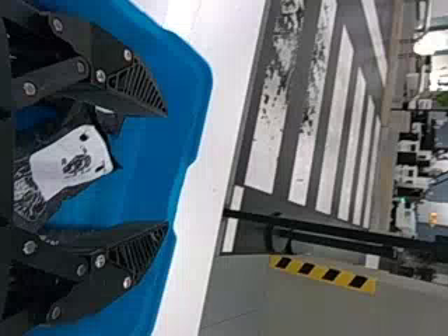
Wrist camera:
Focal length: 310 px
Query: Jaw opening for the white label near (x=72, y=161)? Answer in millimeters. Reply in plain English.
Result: The physical width of the white label near (x=72, y=161) comes out to 43 mm.
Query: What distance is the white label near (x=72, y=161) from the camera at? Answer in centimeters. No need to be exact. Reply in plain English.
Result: Seen from the camera, the white label near (x=72, y=161) lies at a depth of 27 cm.
